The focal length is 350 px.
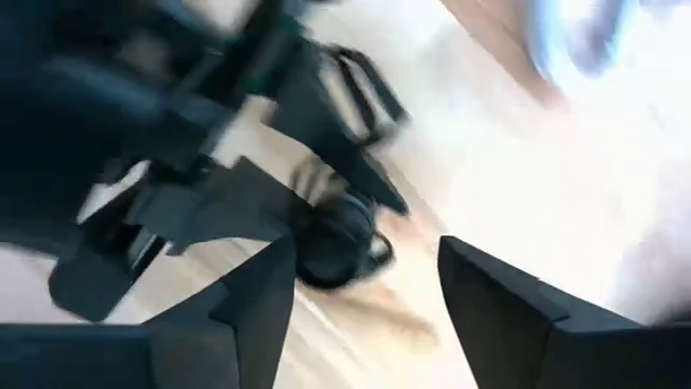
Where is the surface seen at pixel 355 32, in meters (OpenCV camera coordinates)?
(0.006, -0.096, 0.206)

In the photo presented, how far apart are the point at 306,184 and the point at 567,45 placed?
0.549 ft

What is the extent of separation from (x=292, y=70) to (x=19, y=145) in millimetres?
86

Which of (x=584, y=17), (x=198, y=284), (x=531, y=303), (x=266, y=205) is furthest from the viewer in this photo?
(x=198, y=284)

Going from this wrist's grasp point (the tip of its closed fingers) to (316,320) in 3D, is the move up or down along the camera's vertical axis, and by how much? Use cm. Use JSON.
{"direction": "down", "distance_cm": 6.7}

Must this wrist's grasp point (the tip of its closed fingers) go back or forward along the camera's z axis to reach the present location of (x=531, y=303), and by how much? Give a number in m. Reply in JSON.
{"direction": "back", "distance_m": 0.044}

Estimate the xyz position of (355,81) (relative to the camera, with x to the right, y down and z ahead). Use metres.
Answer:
(0.007, -0.069, 0.211)

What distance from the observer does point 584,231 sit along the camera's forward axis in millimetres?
206

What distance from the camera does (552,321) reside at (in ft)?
0.19

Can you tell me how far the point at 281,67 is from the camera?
0.14 meters

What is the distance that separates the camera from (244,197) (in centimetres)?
15.5

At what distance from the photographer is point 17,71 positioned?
0.251 feet

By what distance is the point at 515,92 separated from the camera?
0.20m

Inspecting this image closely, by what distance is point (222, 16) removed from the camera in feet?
0.69

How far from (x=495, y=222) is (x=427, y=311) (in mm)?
72

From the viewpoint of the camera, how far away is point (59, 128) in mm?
86

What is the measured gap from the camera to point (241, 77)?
137mm

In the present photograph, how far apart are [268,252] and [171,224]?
7.6 centimetres

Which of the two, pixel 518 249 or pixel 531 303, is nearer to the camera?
pixel 531 303

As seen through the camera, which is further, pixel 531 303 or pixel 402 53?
pixel 402 53

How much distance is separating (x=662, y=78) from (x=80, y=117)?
0.861 ft

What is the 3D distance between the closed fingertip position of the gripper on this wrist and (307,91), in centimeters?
7.2

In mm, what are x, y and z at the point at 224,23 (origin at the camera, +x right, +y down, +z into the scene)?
(-73, -104, 210)

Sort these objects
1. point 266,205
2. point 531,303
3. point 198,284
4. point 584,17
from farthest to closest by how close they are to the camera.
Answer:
point 198,284
point 584,17
point 266,205
point 531,303

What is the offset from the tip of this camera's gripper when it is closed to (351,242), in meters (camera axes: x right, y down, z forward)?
(-0.008, 0.002, 0.042)

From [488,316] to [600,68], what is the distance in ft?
0.61

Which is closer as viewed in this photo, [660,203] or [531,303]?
[531,303]
